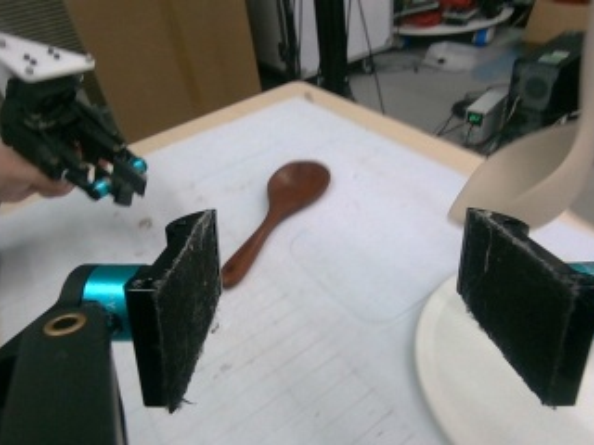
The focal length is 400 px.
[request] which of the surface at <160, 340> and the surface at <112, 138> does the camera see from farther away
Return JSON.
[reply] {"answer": "surface at <112, 138>"}
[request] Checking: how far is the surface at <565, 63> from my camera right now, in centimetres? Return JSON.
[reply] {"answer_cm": 135.9}
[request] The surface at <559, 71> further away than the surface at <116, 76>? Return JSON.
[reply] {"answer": false}
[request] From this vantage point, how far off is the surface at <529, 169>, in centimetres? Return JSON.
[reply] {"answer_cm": 22.3}
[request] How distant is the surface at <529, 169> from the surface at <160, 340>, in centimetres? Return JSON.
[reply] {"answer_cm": 22.2}
